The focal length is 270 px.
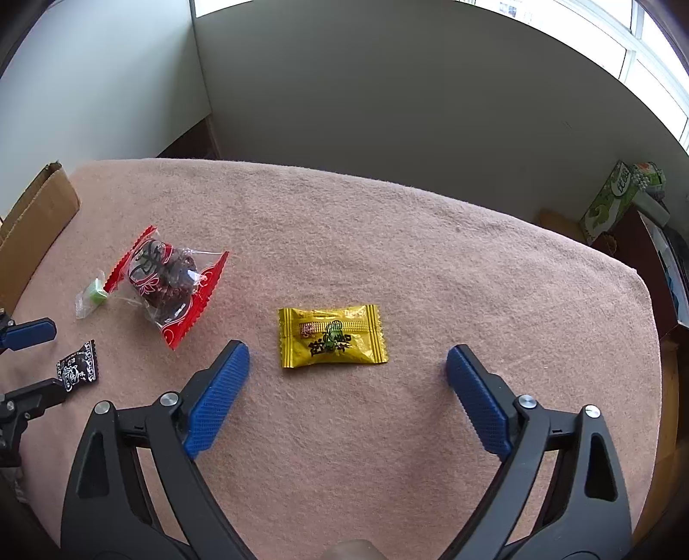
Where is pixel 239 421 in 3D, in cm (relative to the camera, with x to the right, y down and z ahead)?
(-4.7, 6.6, 9.7)

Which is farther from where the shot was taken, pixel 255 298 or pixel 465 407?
pixel 255 298

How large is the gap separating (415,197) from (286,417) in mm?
155

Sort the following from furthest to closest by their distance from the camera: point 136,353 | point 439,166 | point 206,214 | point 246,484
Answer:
point 439,166 → point 206,214 → point 136,353 → point 246,484

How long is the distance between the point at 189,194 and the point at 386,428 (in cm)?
21.0

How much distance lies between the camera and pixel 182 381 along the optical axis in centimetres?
10.5

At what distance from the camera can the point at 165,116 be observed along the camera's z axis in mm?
457

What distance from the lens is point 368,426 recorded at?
0.322 feet

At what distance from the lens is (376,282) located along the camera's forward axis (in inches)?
5.41

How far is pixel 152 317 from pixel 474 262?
0.179 m

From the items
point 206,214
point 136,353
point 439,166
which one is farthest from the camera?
point 439,166

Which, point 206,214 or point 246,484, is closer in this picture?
point 246,484

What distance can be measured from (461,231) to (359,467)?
0.145 metres

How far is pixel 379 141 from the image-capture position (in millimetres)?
577

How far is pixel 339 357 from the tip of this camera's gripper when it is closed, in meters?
0.018

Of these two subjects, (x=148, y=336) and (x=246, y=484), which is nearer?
(x=246, y=484)

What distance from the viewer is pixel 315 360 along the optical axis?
0.110 meters

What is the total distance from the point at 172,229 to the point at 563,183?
0.771 metres

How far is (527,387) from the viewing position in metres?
0.102

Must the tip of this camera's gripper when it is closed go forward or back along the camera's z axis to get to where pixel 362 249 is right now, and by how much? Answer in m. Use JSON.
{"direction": "forward", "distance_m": 0.020}

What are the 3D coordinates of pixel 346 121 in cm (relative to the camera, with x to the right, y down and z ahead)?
(0.2, -35.6, 55.6)

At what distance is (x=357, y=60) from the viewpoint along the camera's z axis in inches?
16.79

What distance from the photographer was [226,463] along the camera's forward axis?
0.085m

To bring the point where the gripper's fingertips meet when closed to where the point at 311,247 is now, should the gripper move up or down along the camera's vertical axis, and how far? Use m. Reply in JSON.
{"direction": "up", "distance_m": 0.050}

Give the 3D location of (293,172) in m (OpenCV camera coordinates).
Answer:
(-0.040, -0.075, 0.189)

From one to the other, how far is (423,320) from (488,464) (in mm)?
80

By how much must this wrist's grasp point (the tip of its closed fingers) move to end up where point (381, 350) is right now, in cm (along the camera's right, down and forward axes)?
(1.5, -0.1, -1.3)
